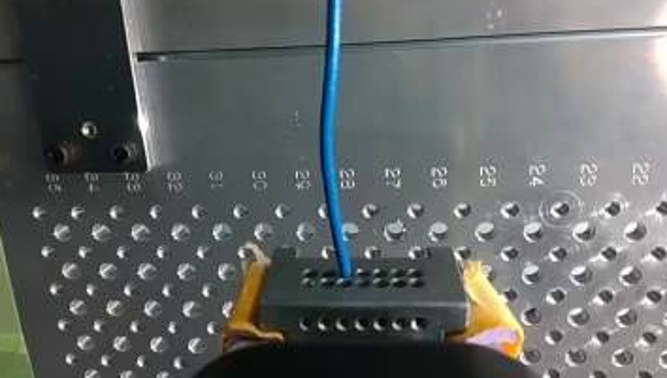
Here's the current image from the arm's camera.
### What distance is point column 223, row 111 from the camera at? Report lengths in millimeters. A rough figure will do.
approximately 248 mm

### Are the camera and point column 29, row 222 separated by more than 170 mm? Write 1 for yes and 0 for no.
1

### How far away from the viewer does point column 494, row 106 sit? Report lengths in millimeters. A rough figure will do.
approximately 229 mm

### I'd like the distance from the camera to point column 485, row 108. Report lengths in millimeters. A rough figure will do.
approximately 229 mm

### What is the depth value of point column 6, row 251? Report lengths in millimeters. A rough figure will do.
approximately 286 mm

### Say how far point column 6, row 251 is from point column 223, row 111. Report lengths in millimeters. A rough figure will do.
approximately 136 mm

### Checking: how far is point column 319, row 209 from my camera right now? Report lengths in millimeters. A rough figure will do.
approximately 253 mm

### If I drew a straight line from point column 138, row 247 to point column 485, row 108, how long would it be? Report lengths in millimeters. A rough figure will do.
approximately 172 mm

